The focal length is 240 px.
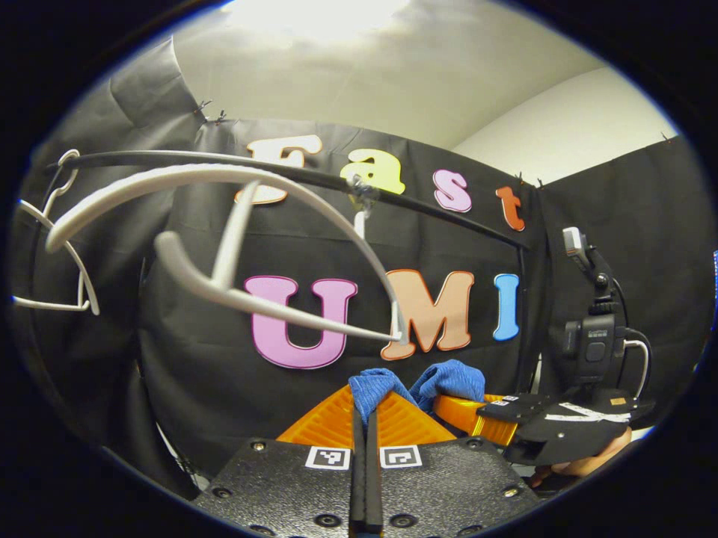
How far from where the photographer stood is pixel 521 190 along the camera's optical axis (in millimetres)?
1018

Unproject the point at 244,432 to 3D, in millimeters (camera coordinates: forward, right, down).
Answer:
(466, -326, 522)

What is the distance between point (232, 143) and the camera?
27.08 inches

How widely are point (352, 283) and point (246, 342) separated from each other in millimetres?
347

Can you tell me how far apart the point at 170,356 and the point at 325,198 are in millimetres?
716

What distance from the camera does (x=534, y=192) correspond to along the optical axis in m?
1.05

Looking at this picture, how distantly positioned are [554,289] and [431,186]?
0.82m

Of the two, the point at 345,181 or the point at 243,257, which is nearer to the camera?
the point at 345,181

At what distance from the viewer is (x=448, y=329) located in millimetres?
711

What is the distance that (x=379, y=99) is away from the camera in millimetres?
1476

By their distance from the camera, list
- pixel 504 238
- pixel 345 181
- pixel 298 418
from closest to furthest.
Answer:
pixel 345 181, pixel 504 238, pixel 298 418

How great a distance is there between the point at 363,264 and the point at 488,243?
0.52 meters

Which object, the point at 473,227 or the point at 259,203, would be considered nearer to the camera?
the point at 473,227

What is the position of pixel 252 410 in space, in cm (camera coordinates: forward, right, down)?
(50.2, -29.6, 44.1)

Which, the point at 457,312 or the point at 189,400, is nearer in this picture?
the point at 189,400

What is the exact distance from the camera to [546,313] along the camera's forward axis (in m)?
0.86

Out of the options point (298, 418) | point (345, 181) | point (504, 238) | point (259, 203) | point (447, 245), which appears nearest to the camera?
point (345, 181)

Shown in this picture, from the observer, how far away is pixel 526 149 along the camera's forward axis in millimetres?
1242

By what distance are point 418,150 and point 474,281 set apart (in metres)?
0.65

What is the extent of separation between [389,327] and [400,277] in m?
0.17

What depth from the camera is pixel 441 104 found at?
1481 millimetres

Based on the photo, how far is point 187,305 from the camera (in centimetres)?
52.5

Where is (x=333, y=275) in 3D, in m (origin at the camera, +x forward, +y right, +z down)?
(0.665, -0.070, 0.020)
